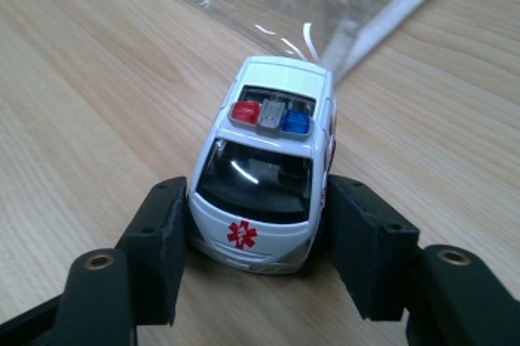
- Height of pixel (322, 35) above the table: 0.0 cm
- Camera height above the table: 10.5 cm
